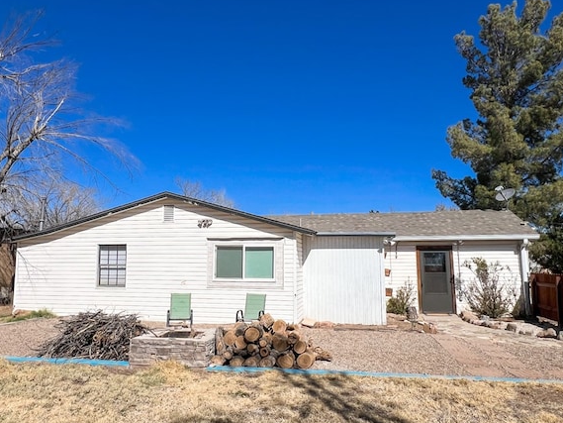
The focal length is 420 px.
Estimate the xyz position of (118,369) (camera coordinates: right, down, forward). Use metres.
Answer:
(-2.48, 2.39, 6.31)

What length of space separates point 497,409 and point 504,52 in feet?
70.4

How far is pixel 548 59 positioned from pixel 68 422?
24033 mm

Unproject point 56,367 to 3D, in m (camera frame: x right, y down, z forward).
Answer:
(-3.36, 2.32, 6.20)

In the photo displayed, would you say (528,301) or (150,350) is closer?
(150,350)

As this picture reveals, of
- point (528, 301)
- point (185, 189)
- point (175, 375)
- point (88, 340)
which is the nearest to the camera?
point (175, 375)

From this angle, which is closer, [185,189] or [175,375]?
[175,375]

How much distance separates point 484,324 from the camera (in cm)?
1120

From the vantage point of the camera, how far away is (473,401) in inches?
193

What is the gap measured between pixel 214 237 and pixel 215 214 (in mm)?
607

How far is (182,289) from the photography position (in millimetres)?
10877

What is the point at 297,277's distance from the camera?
10.6 m

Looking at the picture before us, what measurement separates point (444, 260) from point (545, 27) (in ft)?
49.9

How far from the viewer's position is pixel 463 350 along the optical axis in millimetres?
7964

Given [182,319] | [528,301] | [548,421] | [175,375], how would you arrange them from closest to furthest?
[548,421] < [175,375] < [182,319] < [528,301]

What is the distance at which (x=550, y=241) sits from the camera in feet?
57.1

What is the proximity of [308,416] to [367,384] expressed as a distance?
1410 mm

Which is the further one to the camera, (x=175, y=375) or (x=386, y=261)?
(x=386, y=261)

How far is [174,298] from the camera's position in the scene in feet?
33.0

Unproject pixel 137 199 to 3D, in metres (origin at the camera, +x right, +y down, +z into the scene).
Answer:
(-3.90, -0.32, 11.22)

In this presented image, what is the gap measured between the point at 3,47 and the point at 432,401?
44.2 ft

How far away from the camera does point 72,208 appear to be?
80.9 feet

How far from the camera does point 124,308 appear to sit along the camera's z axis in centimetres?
1112
